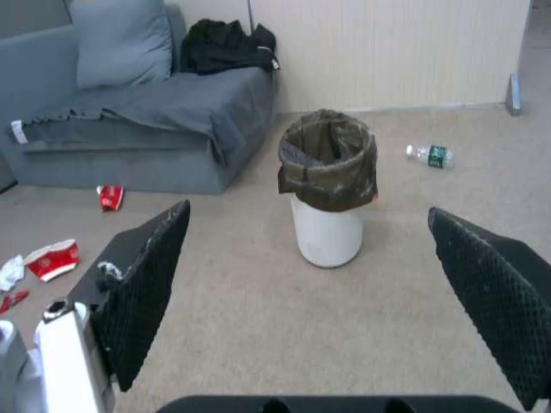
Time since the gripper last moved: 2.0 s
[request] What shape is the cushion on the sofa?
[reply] Roughly square
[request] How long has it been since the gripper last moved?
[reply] It has been 2.0 seconds since the gripper last moved.
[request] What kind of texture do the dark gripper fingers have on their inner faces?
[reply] A fine, mesh-like texture
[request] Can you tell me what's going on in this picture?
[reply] A gripper's dark fingers frame a room with a bag-lined white bin, a plastic bottle and red litter on the floor, and a grey-blue sofa behind.
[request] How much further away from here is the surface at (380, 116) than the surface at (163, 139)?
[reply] 1.2 feet
